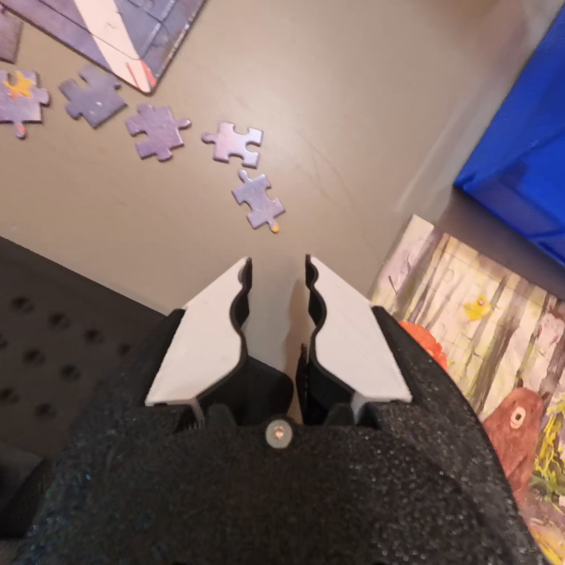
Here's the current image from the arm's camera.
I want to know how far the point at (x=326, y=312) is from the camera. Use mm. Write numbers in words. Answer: Ninety-one millimetres
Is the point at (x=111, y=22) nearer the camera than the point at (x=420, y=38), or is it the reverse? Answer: The point at (x=111, y=22)
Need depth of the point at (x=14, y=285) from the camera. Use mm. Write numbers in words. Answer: One hundred forty millimetres
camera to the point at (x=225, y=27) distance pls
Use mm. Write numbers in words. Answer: One hundred sixty-four millimetres
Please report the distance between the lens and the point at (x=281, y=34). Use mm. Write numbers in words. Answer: One hundred sixty-nine millimetres
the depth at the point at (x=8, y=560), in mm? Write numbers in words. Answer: One hundred sixty-one millimetres
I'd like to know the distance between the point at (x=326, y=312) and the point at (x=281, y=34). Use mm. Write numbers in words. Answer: Two hundred four millimetres
